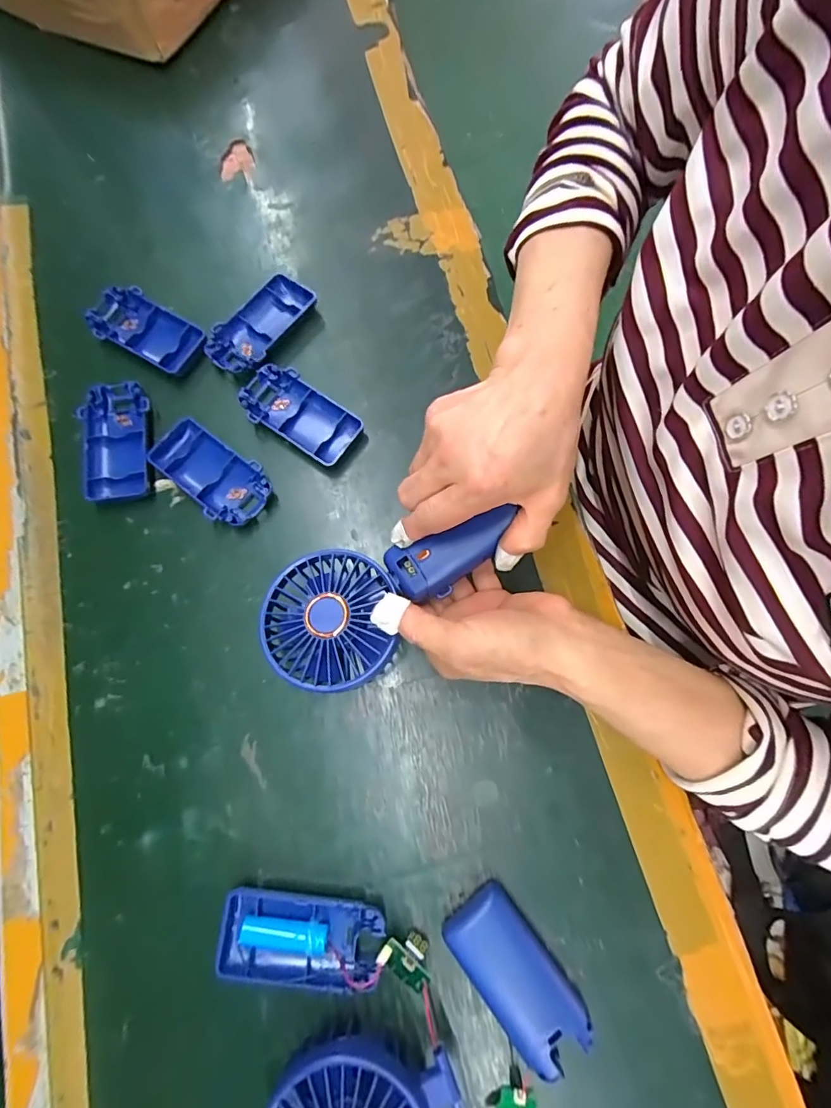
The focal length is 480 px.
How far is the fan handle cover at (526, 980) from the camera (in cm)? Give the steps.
Edges: (452, 910), (563, 1076)
True size ~ 11.6 cm
Apparent size = sqrt((563 - 452)**2 + (1076 - 910)**2) = 200 px
Distance = focal length * true size / apparent size = 480 * 11.6 / 200 = 27.8 cm
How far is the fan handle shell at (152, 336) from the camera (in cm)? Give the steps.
Edges: (102, 293), (198, 356)
True size ~ 9.2 cm
Apparent size = sqrt((198 - 102)**2 + (356 - 293)**2) = 115 px
Distance = focal length * true size / apparent size = 480 * 9.2 / 115 = 38.4 cm
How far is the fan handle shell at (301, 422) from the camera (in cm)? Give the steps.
Edges: (251, 380), (346, 451)
True size ~ 9.2 cm
Apparent size = sqrt((346 - 251)**2 + (451 - 380)**2) = 119 px
Distance = focal length * true size / apparent size = 480 * 9.2 / 119 = 37.1 cm
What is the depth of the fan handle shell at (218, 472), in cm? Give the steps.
Edges: (169, 431), (259, 514)
True size ~ 9.1 cm
Apparent size = sqrt((259 - 169)**2 + (514 - 431)**2) = 122 px
Distance = focal length * true size / apparent size = 480 * 9.1 / 122 = 35.8 cm
